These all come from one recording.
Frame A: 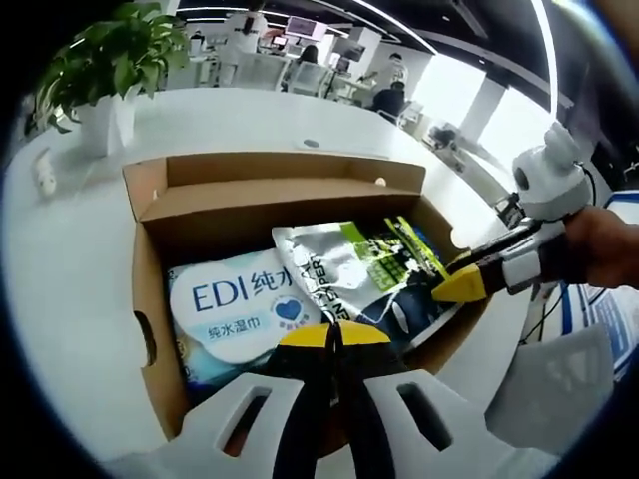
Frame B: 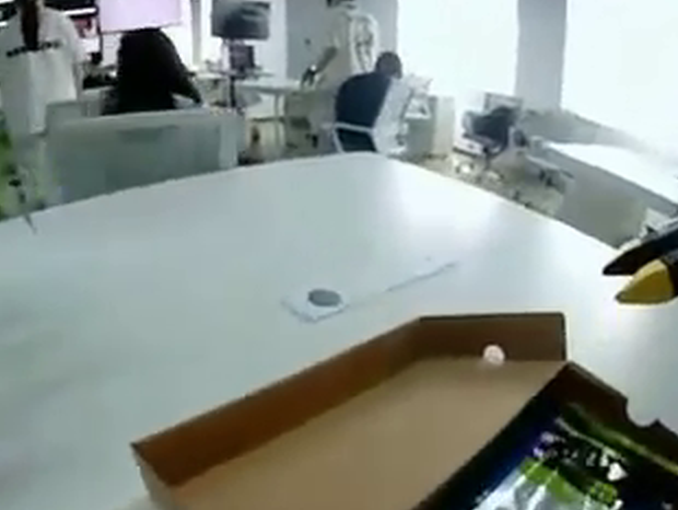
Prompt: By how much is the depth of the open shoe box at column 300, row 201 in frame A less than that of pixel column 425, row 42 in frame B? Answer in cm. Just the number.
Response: 518.8

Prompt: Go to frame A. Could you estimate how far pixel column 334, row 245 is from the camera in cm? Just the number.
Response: 16.6

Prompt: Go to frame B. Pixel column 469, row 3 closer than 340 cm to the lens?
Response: no

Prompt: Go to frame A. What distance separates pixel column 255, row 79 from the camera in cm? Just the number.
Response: 151.8

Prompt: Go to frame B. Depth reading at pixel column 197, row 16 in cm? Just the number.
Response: 594.2

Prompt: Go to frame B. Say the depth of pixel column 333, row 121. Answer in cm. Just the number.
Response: 338.8

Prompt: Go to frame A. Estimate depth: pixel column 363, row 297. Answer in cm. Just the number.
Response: 14.1

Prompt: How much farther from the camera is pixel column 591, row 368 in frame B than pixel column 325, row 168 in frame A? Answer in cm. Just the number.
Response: 14.9

